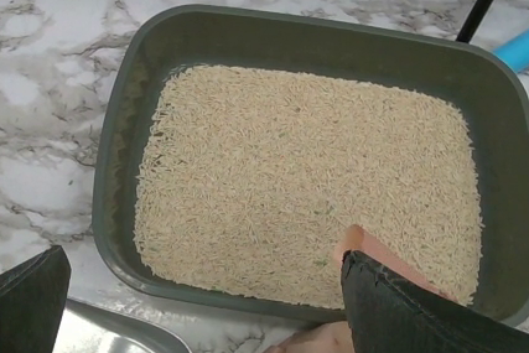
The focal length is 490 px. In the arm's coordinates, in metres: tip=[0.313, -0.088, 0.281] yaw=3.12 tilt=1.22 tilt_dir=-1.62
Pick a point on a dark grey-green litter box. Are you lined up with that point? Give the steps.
Dark grey-green litter box: pixel (186, 36)
Spot straight below the gripper: (190, 333)
Error right in the picture: about -0.012 m
Error up in the picture: about 0.259 m
Picture right, in the arm's axes = (cos(yaw), sin(yaw)) = (cos(3.12), sin(3.12)) = (-1.000, 0.022)
Picture up, in the arm's axes = (-sin(yaw), cos(yaw)) = (-0.022, -1.000)
Move = error right * picture right + error up * picture up = -0.012 * (-1.000, 0.022) + 0.259 * (-0.022, -1.000) = (0.006, -0.259) m
Goal = tip + move = (0.313, -0.088) + (0.006, -0.259) = (0.319, -0.347) m
Distance to move = sqrt(0.006^2 + (-0.259)^2) = 0.259 m
Lined up (within 0.02 m)? 0.259 >= 0.02, so no
